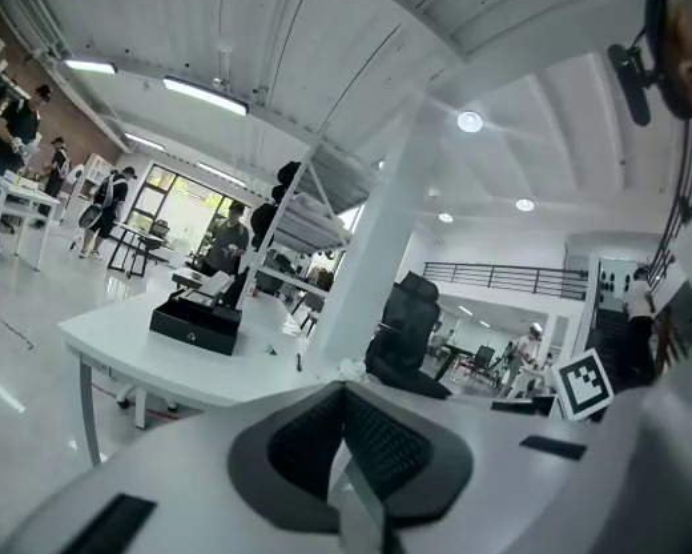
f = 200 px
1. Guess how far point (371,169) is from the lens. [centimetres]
124.2 centimetres
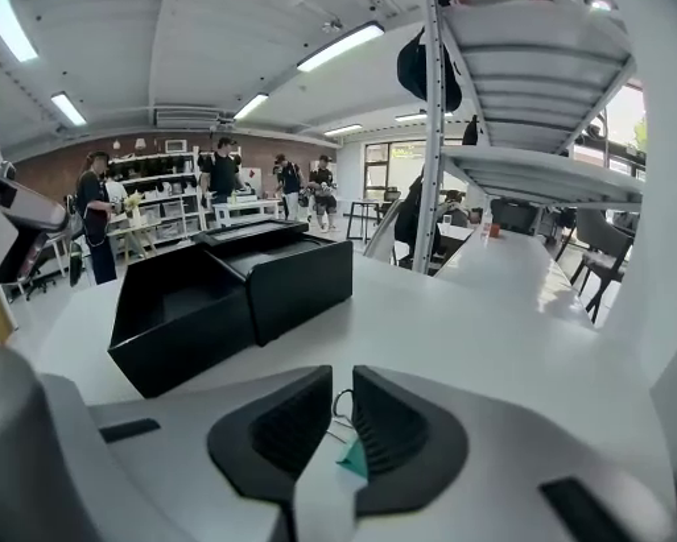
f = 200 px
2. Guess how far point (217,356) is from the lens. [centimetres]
15.4 centimetres
